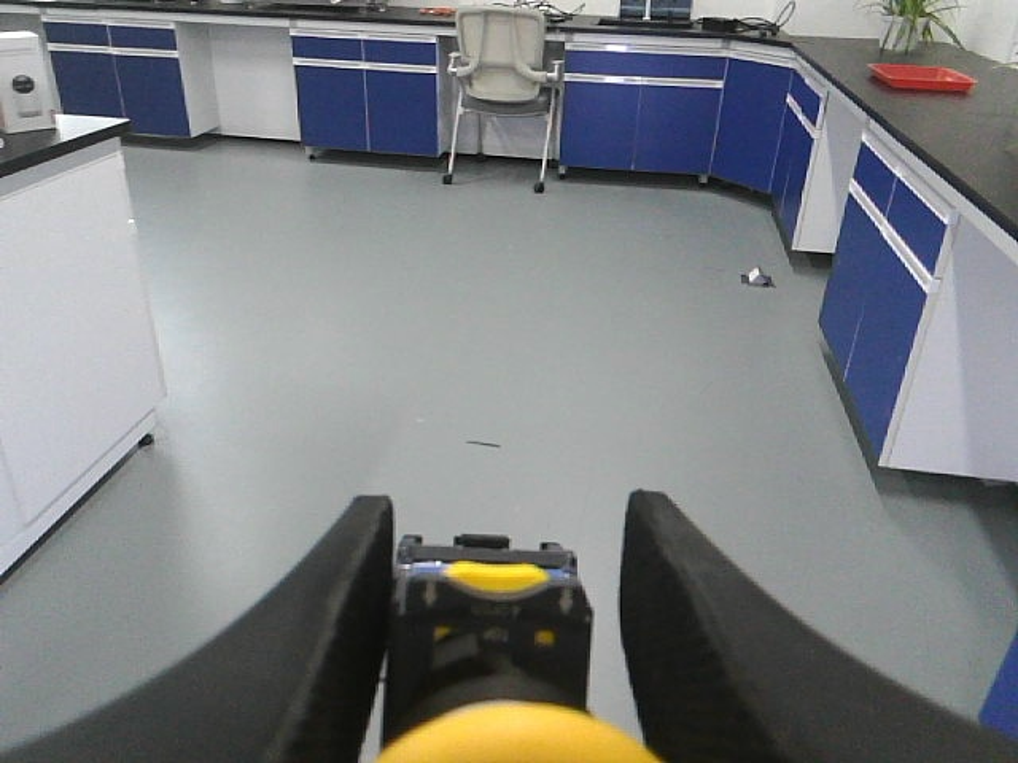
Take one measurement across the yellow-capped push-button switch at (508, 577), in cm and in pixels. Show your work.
Real span: about 1.3 cm
Edge pixels: (447, 575), (547, 579)
Span in the image = sqrt((547 - 447)^2 + (579 - 575)^2) = 100 px
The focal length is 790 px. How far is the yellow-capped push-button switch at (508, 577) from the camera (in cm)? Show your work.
Depth = focal length * real span / span in the image = 790 * 1.3 / 100 = 10.3 cm
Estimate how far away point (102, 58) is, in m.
4.346
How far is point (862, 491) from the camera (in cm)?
185.2
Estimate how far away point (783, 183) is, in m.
3.439
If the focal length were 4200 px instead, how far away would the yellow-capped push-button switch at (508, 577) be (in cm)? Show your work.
Depth = focal length * real span / span in the image = 4200 * 1.3 / 100 = 54.6 cm
